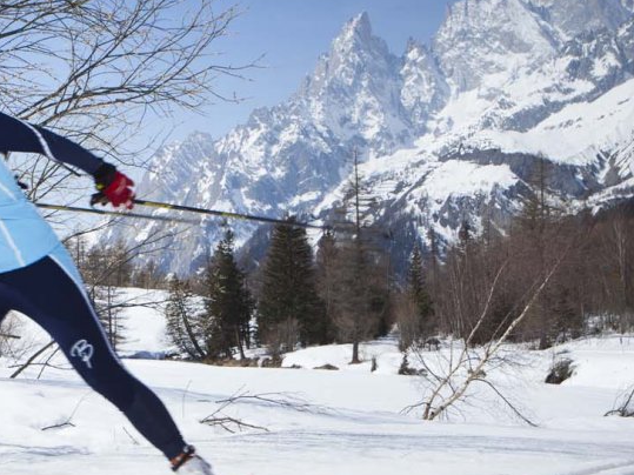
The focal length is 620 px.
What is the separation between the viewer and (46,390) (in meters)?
6.43

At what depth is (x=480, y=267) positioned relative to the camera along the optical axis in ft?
58.6

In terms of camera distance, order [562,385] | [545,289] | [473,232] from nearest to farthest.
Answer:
[545,289]
[562,385]
[473,232]

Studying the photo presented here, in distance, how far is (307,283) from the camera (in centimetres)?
4307

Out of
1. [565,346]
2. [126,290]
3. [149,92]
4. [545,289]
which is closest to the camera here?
[149,92]

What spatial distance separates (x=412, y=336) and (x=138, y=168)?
76.7 feet

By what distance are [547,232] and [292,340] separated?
95.1 ft

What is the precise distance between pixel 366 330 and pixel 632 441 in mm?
31338

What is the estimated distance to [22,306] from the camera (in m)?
2.21

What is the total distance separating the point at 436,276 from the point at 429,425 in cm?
2541

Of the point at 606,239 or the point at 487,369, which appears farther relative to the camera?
the point at 606,239

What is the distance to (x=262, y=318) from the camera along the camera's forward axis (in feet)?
138

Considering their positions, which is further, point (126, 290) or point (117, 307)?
point (126, 290)

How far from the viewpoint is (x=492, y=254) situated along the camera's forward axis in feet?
59.0

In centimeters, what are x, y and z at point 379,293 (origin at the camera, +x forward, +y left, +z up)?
(4036, -385, -377)

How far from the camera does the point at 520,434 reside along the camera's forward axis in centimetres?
588

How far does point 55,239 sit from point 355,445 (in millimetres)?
2896

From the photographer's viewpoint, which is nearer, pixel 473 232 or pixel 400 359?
pixel 400 359

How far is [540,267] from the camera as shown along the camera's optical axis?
10934mm

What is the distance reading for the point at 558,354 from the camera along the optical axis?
23374mm

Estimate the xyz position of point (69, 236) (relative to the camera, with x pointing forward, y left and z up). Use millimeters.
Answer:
(4559, 1890, -4)

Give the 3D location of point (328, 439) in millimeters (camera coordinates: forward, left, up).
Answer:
(4825, -83, -1621)

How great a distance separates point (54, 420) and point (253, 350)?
36793 millimetres
